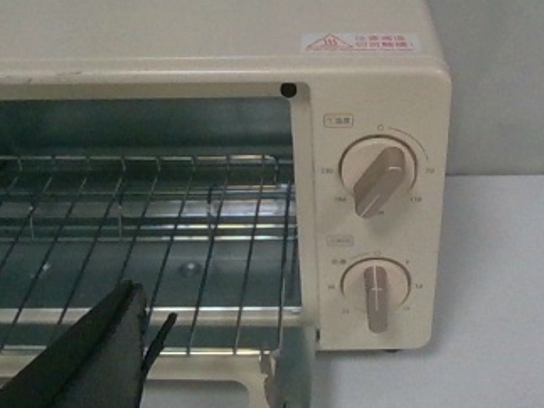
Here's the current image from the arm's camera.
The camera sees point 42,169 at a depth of 522 millimetres.
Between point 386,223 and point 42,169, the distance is 301 millimetres.
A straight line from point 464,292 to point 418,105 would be 210 millimetres long.
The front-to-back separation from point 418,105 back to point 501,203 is 244 millimetres.
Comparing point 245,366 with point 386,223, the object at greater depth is point 245,366.
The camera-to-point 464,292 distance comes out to 459 millimetres.
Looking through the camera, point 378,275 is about 347 millimetres away.
